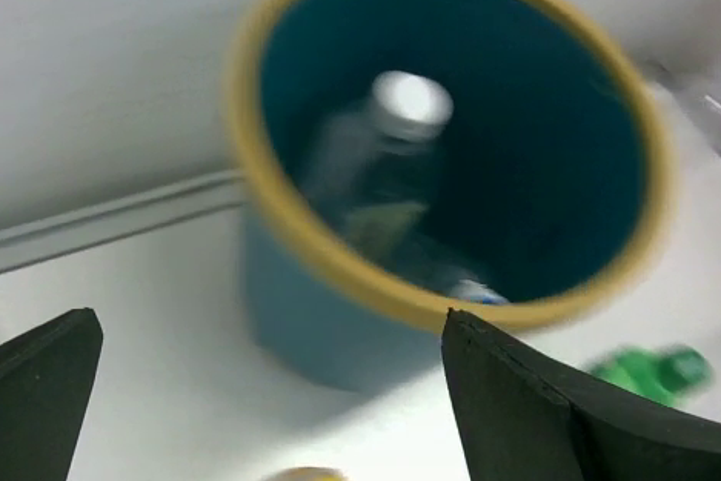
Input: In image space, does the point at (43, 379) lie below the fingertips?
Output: yes
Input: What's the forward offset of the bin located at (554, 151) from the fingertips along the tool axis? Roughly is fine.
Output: about 23 centimetres
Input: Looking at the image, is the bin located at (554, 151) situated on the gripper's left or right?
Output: right
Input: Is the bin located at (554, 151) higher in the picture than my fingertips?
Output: yes
